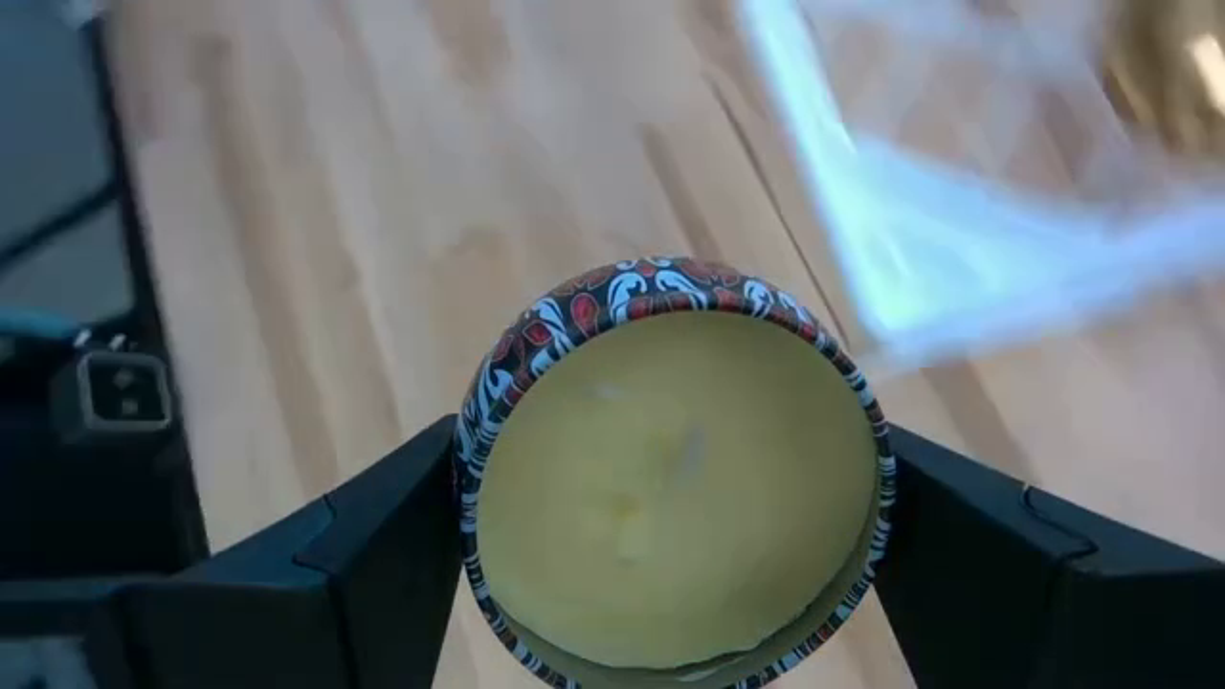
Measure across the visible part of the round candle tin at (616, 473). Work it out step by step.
Physical size ≈ 6.1 cm
Edges: (456, 473), (894, 473)
Apparent size = 894 − 456 = 438 px
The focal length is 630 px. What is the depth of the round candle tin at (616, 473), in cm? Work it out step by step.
Depth = focal length × physical size / apparent size = 630 × 6.1 / 438 = 8.8 cm
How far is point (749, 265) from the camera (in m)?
0.298
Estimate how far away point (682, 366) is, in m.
0.086
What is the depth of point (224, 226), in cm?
39.5
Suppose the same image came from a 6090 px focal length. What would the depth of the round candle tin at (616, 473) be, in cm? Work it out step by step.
Depth = focal length × physical size / apparent size = 6090 × 6.1 / 438 = 84.8 cm
